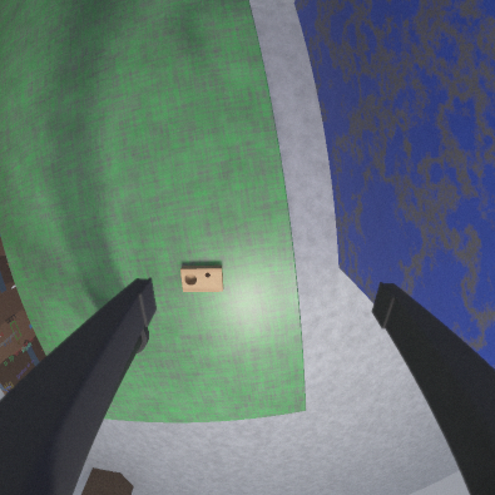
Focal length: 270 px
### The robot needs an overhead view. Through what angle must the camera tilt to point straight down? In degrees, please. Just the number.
15

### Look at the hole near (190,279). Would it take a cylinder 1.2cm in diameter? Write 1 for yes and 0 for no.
1

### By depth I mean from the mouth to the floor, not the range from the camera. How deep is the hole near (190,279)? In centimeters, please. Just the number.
1.4

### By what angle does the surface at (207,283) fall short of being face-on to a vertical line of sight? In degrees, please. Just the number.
1

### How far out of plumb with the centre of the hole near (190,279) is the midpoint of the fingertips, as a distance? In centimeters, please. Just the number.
14.4

